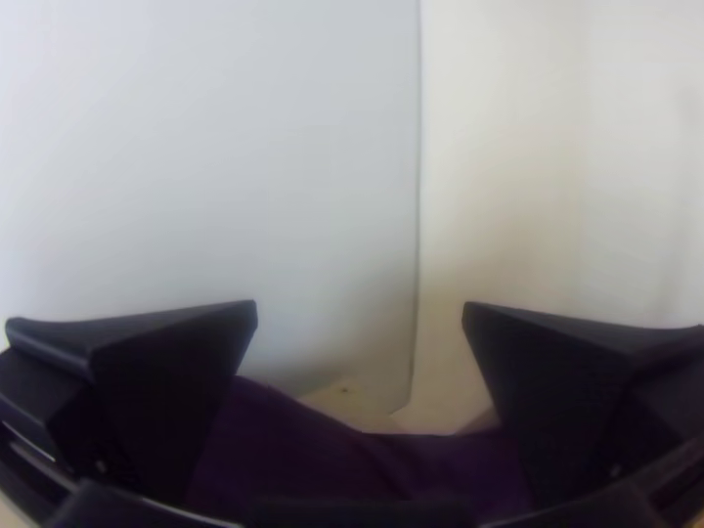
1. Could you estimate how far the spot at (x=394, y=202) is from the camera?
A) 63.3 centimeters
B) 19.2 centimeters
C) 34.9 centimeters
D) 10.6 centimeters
A) 63.3 centimeters
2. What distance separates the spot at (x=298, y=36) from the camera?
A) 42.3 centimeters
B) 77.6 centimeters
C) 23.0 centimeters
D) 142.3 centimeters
A) 42.3 centimeters
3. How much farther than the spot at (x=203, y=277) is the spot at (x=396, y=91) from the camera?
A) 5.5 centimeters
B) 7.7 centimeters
B) 7.7 centimeters
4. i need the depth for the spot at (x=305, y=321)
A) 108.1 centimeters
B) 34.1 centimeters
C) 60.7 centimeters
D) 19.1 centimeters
C) 60.7 centimeters
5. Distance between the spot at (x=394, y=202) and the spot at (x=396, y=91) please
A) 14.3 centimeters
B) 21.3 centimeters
B) 21.3 centimeters
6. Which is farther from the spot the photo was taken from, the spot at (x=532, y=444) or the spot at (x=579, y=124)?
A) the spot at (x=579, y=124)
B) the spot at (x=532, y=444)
A) the spot at (x=579, y=124)
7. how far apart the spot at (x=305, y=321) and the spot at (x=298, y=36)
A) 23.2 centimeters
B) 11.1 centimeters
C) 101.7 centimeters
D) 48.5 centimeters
D) 48.5 centimeters
